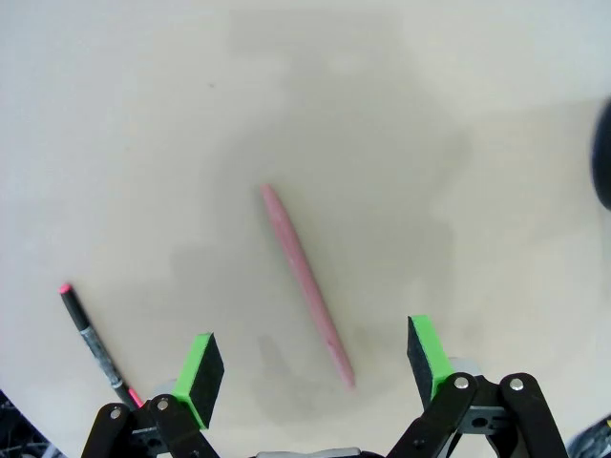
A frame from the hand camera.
> I'd like the distance from the camera to point (268, 347).
21.2 centimetres.
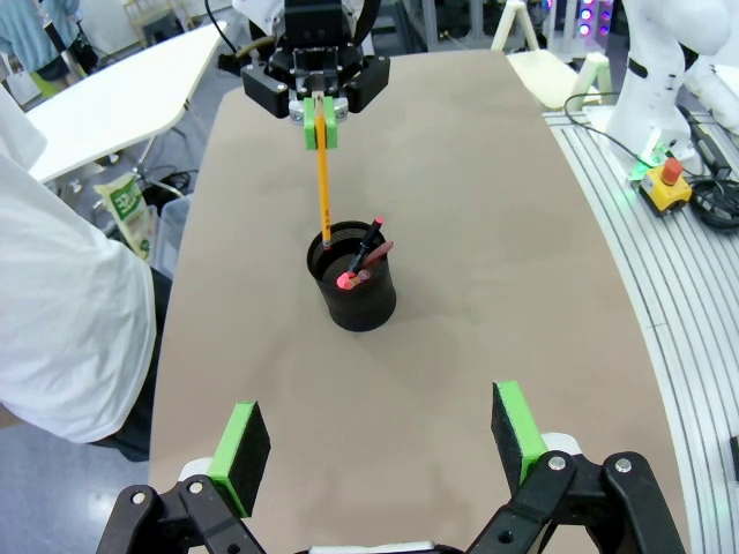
> I'd like the distance from the camera to point (586, 293).
46.4 centimetres.
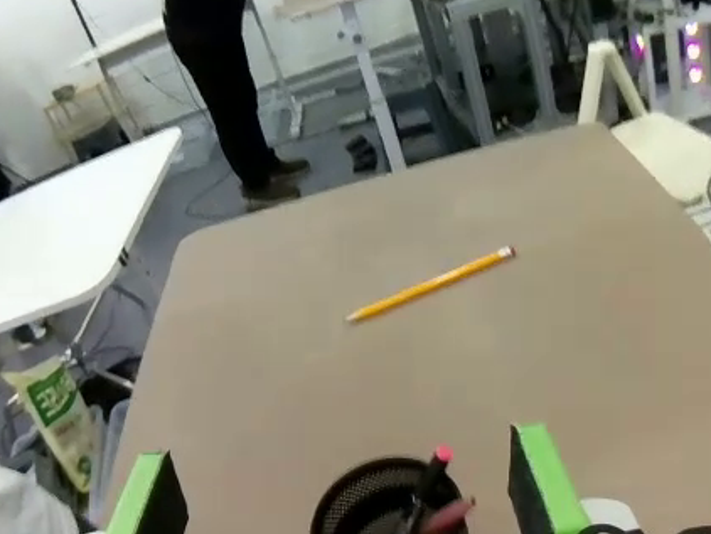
> I'd like the distance from the camera to point (7, 336).
259.3 centimetres.
